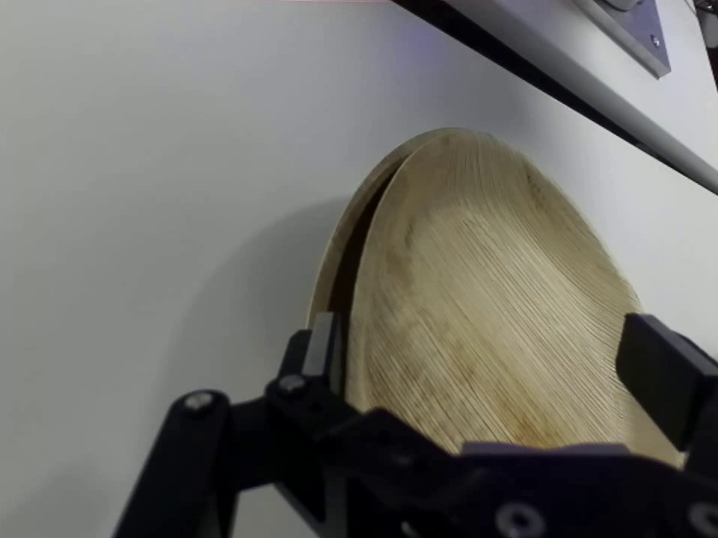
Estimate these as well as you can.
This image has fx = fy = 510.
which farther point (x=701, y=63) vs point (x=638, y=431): Point (x=701, y=63)
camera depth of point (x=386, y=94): 12.3 in
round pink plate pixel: Round pink plate not visible
